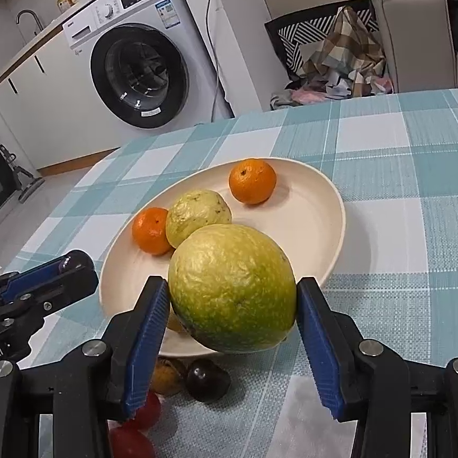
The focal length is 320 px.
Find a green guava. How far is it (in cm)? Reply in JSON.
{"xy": [232, 281], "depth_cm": 10.2}
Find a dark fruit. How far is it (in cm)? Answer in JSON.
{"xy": [208, 382], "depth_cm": 15.2}
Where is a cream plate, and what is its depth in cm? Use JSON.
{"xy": [302, 214], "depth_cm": 24.8}
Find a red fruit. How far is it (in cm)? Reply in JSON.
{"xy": [132, 448], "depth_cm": 12.4}
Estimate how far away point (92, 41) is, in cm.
128.5
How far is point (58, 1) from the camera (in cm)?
163.8
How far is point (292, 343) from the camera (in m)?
0.17
